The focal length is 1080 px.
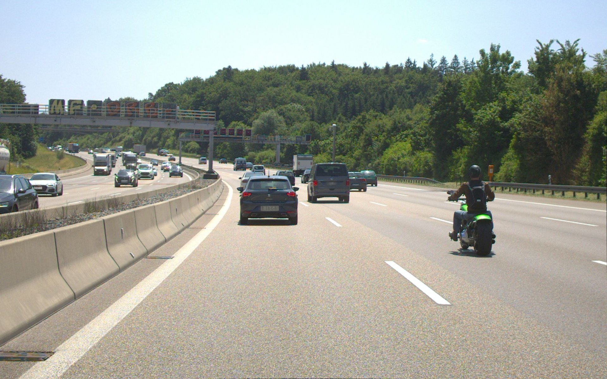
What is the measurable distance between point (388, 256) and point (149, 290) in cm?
651

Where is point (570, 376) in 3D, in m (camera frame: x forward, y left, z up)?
(8.05, -2.00, -1.41)

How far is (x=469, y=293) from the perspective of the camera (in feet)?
44.3

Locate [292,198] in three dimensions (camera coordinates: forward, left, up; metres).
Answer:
(29.89, 0.24, -0.34)

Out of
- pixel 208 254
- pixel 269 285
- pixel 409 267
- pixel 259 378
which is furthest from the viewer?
pixel 208 254

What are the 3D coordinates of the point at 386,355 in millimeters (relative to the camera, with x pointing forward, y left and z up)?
(9054, -710, -1412)

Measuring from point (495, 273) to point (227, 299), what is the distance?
16.2 feet

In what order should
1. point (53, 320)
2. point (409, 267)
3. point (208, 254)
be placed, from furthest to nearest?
point (208, 254) > point (409, 267) > point (53, 320)

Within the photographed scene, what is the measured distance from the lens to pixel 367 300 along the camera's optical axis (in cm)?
1262

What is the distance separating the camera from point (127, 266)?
16.1 metres

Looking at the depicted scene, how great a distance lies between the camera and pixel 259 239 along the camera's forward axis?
78.7 ft

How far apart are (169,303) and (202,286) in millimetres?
1884

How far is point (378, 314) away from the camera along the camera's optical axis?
11488 mm

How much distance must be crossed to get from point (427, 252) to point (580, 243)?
14.1ft

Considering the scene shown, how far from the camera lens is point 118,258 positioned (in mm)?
15831

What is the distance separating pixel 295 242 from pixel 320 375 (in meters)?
14.9

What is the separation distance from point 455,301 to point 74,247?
4.65 meters

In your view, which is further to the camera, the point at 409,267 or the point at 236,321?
the point at 409,267

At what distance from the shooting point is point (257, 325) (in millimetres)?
10665

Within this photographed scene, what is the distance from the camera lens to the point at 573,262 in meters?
17.9

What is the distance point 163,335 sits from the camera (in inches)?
399

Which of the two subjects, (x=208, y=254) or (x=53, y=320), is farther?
(x=208, y=254)

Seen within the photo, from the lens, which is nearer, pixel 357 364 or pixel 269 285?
pixel 357 364
